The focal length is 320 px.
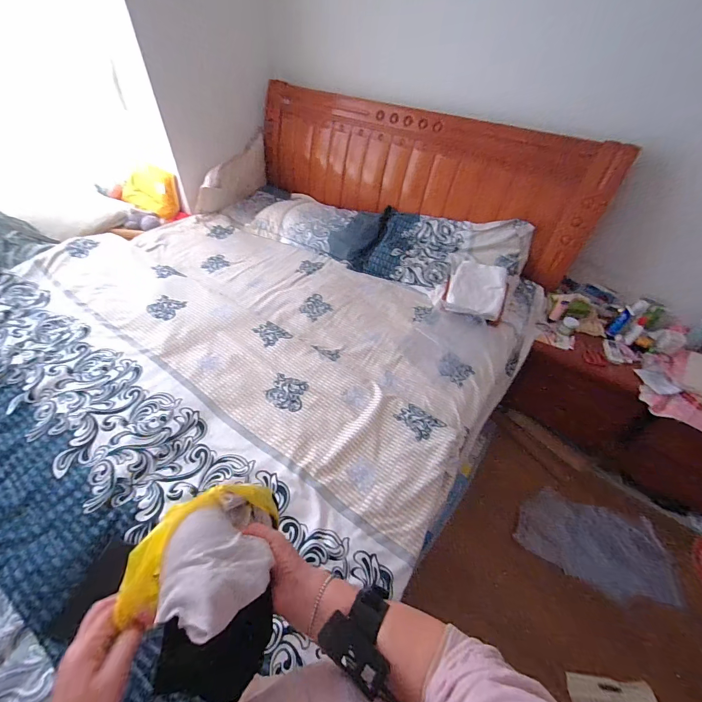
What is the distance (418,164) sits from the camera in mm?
1697

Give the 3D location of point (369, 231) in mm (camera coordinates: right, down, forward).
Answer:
(101, -644, 1744)

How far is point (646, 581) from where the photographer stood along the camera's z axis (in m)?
1.382

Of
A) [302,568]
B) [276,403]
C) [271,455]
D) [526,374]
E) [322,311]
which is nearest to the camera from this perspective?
[302,568]

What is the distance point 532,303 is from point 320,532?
142.9 cm

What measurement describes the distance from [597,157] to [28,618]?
208.2cm

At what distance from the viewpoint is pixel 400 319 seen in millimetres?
1438

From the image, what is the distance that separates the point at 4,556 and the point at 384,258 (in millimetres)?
1624

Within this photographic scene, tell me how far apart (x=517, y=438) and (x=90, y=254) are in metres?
2.404

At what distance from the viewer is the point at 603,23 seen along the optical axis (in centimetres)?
153.5

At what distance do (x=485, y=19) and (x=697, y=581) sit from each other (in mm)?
2938

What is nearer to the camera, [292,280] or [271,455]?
[271,455]

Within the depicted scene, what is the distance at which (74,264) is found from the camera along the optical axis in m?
1.427

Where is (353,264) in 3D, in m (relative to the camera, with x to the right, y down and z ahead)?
(0.011, -0.452, 1.687)

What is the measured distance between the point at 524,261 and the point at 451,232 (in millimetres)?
377

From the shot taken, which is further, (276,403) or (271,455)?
(276,403)

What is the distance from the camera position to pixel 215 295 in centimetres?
137.1

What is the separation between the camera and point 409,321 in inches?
56.39

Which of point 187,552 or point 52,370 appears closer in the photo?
point 187,552

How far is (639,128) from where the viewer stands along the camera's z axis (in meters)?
1.465

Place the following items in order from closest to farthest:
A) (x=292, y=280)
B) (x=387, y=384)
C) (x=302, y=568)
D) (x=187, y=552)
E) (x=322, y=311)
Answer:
(x=187, y=552)
(x=302, y=568)
(x=387, y=384)
(x=322, y=311)
(x=292, y=280)

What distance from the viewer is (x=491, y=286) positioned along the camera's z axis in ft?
4.692

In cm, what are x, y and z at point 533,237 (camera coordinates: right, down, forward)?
(83.2, -52.1, 148.7)
